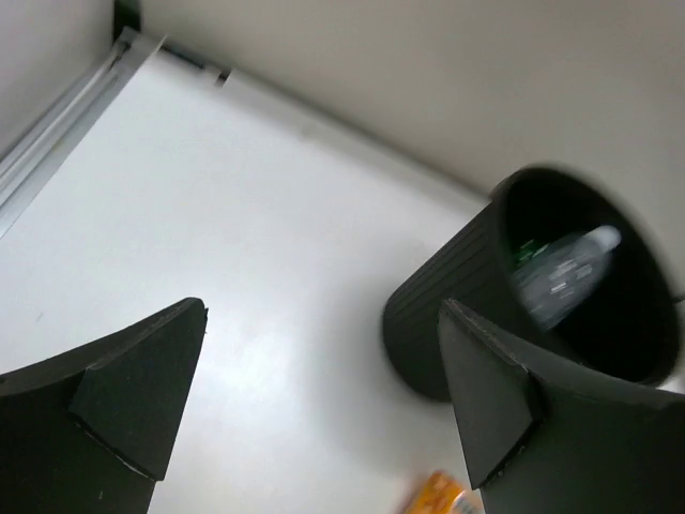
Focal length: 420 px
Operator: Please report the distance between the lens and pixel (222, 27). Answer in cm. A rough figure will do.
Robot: The camera is 62 cm from pixel (222, 27).
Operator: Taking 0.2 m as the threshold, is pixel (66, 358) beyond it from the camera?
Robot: No.
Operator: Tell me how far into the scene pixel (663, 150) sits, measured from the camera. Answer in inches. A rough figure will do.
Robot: It's roughly 24 in from the lens.
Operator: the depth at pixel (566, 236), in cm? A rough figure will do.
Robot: About 47 cm from the camera.
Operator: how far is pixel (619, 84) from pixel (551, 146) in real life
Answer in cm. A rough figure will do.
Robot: I get 12 cm.
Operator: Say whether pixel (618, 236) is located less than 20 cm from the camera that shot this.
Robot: No.
